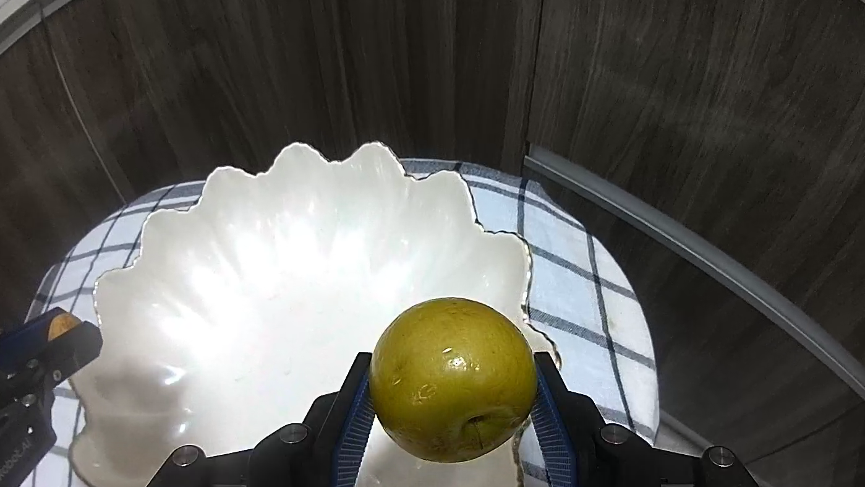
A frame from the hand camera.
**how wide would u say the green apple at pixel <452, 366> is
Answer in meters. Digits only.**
0.043

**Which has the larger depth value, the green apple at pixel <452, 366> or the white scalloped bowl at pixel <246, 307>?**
white scalloped bowl

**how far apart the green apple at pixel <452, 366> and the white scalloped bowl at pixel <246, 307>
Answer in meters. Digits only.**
0.213

